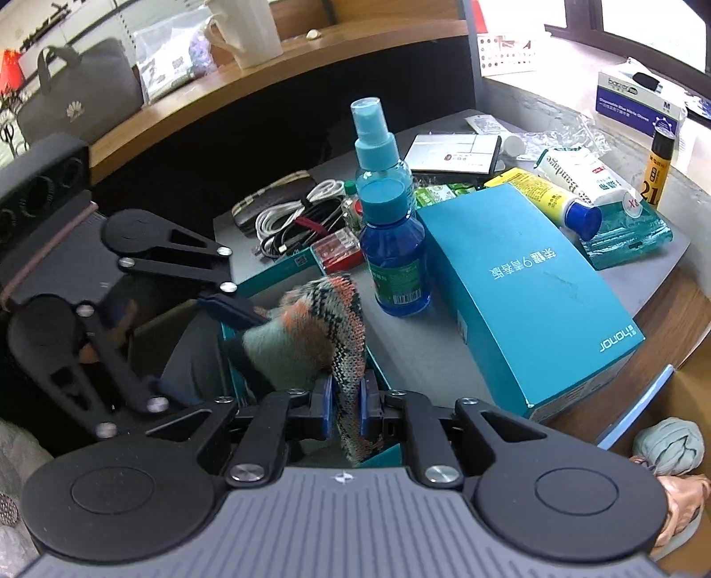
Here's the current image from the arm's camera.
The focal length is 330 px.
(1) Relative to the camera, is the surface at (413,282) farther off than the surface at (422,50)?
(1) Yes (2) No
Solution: (2) No
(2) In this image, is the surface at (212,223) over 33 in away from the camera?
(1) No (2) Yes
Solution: (1) No
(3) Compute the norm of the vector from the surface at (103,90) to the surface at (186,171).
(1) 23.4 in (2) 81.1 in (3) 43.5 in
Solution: (1) 23.4 in
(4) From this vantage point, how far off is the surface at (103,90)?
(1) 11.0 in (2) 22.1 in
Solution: (2) 22.1 in
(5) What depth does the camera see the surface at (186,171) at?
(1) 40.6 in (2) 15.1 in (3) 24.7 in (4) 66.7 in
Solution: (2) 15.1 in
